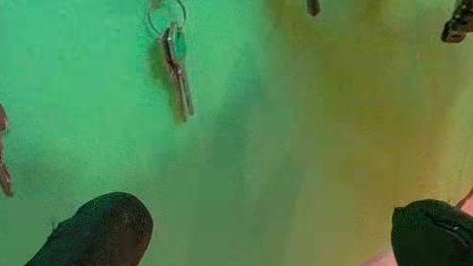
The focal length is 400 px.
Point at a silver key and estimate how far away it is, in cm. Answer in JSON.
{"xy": [174, 43], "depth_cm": 19.5}
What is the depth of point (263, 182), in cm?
27.4
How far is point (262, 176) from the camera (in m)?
0.27
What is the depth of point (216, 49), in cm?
21.3
